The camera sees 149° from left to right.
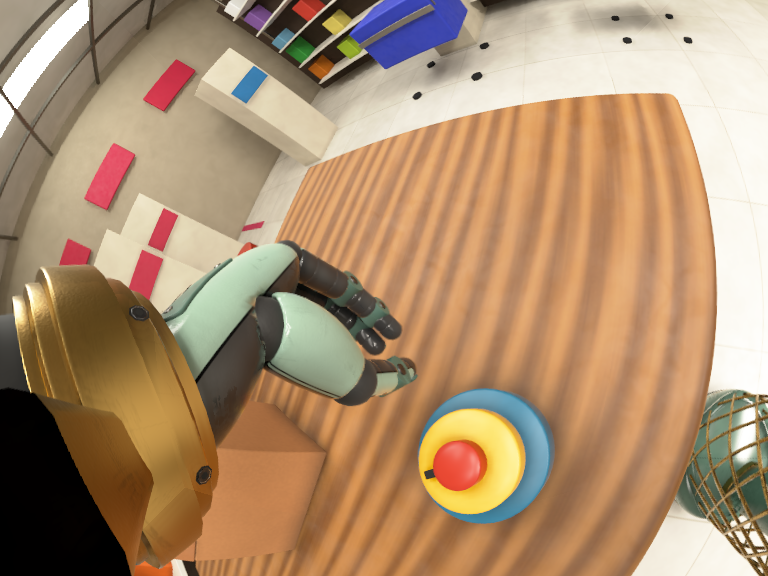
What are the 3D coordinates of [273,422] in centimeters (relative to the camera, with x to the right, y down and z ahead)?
(-17.8, 21.7, 42.0)

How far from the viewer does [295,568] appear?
330mm

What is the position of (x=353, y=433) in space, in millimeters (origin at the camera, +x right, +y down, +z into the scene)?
(-42, 199, 368)

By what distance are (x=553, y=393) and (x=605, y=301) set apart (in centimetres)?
10.1

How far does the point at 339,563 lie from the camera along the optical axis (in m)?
0.29

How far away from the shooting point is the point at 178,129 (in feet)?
10.21

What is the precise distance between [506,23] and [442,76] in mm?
951

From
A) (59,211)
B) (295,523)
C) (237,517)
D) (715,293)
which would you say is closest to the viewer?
(715,293)

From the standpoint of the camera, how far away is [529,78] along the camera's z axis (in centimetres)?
144.9

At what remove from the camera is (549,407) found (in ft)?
0.75

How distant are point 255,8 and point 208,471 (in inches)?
194.97

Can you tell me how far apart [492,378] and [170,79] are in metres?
5.12

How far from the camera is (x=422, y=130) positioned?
19.99 inches

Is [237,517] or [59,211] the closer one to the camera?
[237,517]

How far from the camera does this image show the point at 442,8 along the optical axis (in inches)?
52.78

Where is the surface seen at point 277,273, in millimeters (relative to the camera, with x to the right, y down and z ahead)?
(-34, -5, 90)

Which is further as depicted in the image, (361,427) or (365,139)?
(365,139)

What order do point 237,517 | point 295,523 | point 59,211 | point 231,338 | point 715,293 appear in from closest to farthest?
1. point 231,338
2. point 715,293
3. point 237,517
4. point 295,523
5. point 59,211

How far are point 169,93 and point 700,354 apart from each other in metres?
5.15

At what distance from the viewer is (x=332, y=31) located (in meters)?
2.74

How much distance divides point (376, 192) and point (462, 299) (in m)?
0.29

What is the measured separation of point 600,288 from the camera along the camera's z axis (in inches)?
9.15
